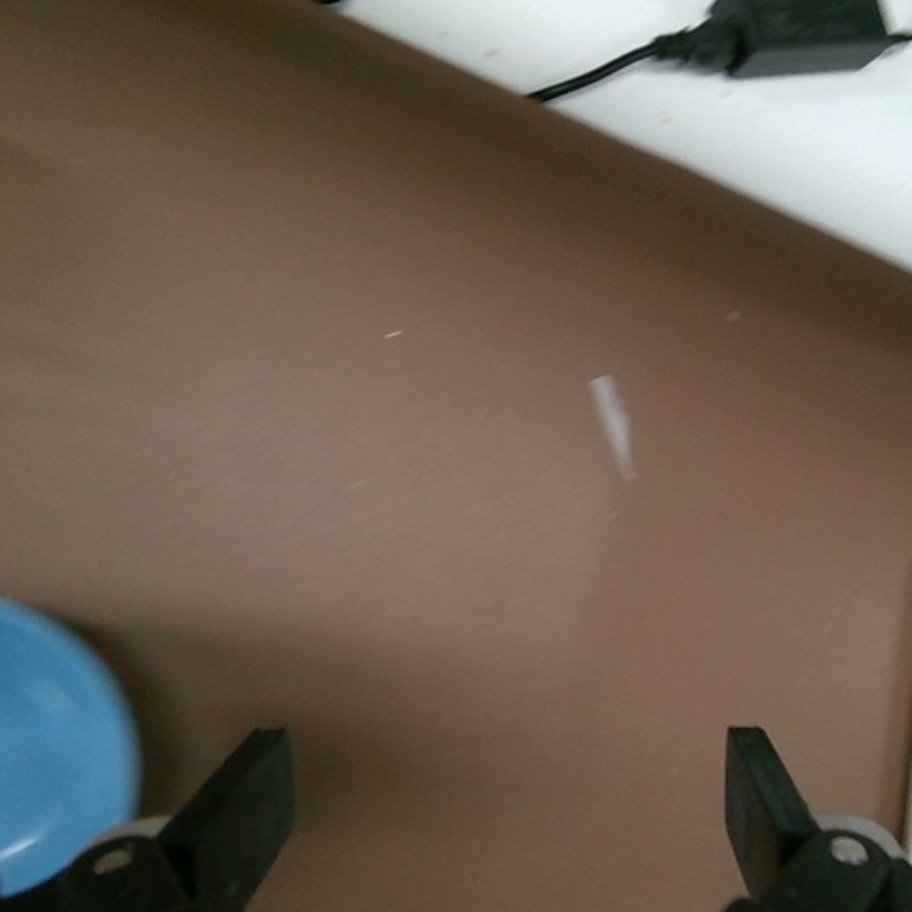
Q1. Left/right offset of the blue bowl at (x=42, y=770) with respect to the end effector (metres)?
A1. 0.177 metres left

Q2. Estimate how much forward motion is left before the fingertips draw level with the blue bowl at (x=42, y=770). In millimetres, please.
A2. 97 millimetres

